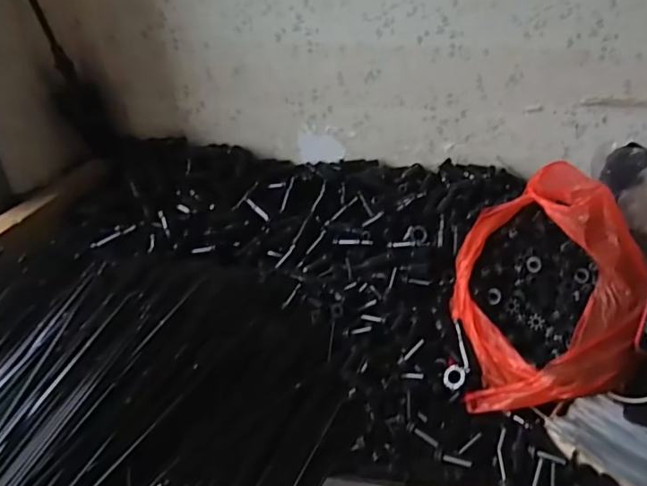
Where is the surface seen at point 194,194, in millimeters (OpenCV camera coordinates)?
(-199, -81, 847)

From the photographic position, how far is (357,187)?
2.657 feet

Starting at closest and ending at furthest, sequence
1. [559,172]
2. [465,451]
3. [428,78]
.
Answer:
[465,451]
[559,172]
[428,78]

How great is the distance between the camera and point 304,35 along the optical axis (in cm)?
78.1

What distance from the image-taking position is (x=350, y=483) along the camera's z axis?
1.595ft

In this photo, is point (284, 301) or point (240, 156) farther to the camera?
point (240, 156)

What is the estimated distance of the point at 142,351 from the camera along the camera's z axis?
21.50 inches

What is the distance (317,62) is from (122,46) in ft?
1.045

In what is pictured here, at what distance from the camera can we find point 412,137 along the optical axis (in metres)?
0.828

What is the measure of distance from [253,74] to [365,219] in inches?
11.91

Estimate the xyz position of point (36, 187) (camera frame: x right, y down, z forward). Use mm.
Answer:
(-432, -88, 853)

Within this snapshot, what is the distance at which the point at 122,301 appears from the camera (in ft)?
1.968

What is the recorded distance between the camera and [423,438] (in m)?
0.521

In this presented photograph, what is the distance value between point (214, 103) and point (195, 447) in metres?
0.574

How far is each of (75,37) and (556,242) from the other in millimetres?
792

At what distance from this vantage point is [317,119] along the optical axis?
2.799 feet

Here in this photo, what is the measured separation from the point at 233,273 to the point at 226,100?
32.3cm

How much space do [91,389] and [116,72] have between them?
22.14 inches

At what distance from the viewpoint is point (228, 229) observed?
0.808m

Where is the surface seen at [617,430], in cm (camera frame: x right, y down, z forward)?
(30.4, 19.4, 48.1)

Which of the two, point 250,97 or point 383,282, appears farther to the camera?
point 250,97

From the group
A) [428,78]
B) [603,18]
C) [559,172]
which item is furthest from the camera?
[428,78]

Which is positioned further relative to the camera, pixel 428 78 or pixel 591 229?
pixel 428 78
